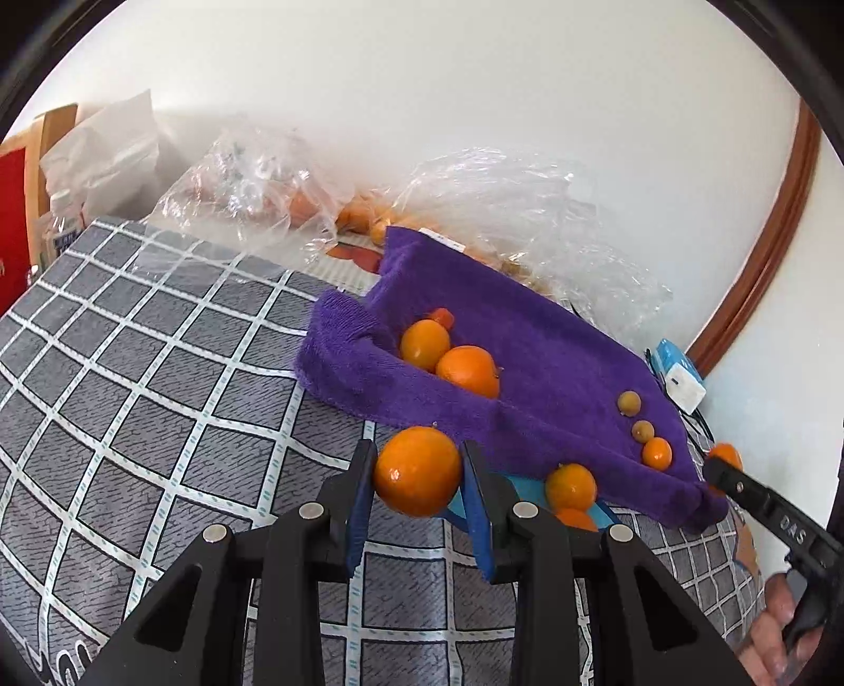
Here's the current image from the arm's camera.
Q: Give your best guess for how wide the orange near (417, 473) is. Tell me briefly.
A: Best guess: 2.9 centimetres.
Q: Farther one, the grey checked cloth near (156, 415) or the purple towel near (564, 374)? Answer in a sentence.
A: It would be the purple towel.
Q: What's the distance from my viewpoint to the orange near (417, 473)? Tell me briefly.
A: Roughly 9.9 centimetres from the viewpoint.
